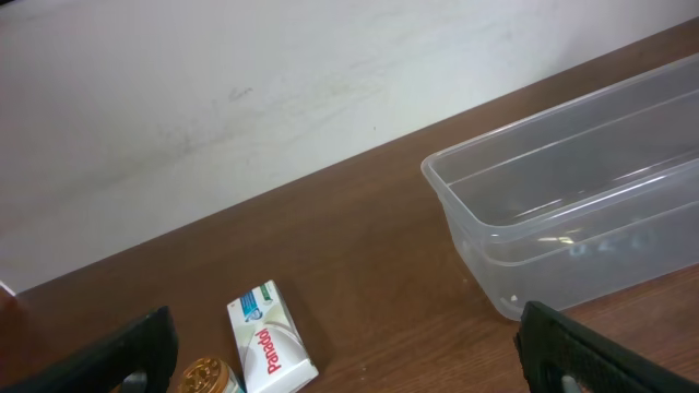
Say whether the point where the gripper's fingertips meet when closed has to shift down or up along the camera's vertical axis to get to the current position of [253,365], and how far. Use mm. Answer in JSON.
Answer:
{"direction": "down", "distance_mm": 98}

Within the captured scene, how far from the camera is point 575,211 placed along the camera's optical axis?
0.685 feet

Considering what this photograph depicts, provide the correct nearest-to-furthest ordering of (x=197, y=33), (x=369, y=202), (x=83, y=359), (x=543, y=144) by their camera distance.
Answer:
1. (x=83, y=359)
2. (x=543, y=144)
3. (x=369, y=202)
4. (x=197, y=33)

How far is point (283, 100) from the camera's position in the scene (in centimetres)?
58.1

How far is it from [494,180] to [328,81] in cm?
34.5

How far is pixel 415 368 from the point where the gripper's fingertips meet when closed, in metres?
0.20

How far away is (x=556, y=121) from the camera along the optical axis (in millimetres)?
322

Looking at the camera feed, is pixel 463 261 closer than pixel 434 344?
No

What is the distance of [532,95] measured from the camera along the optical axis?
600mm

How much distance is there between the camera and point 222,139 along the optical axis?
0.59m

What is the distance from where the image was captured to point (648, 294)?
0.825 feet

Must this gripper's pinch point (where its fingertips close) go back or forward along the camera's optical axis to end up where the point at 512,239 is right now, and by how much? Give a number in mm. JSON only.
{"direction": "forward", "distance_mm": 116}

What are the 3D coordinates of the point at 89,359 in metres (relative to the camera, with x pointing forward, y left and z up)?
(0.066, 0.050, -0.031)

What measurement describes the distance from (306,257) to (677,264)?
0.34 meters

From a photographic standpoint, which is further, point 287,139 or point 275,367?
point 287,139

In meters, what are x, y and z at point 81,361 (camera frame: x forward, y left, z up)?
(0.065, 0.050, -0.031)

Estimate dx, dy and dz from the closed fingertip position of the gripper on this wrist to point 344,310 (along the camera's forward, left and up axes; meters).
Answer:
(0.241, 0.005, -0.073)

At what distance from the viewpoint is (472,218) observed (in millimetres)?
236

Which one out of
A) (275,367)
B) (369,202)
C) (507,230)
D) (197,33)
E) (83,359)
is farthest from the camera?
(197,33)

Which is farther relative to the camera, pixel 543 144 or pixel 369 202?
pixel 369 202

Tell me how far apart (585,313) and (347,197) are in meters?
0.33

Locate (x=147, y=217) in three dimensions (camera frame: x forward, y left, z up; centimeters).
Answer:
(62.6, 36.0, -3.6)

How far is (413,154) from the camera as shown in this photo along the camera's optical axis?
1.855 ft

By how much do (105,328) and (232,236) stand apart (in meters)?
0.19

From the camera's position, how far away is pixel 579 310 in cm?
25.9

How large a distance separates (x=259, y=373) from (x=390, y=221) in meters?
0.23

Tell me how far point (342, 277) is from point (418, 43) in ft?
1.35
